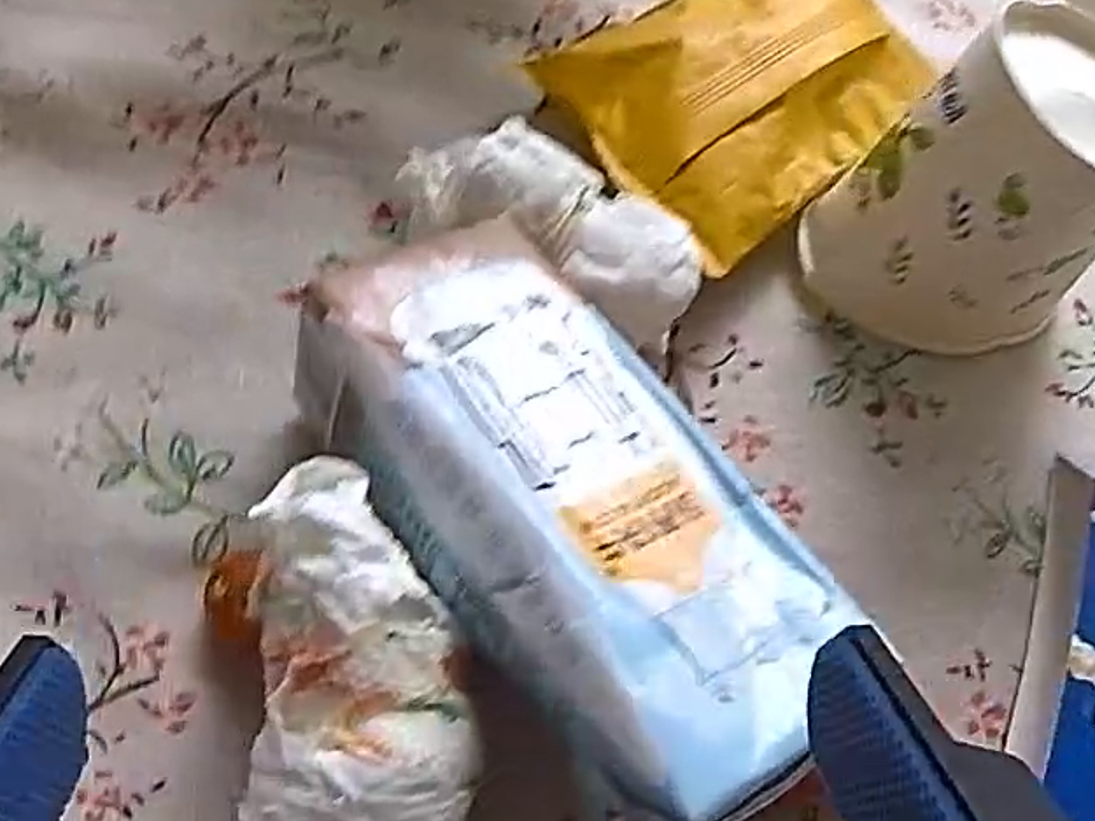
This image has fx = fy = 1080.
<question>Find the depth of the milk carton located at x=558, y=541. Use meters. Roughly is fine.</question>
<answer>~0.17m.</answer>
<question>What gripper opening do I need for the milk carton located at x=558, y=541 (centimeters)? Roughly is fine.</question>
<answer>~5cm.</answer>
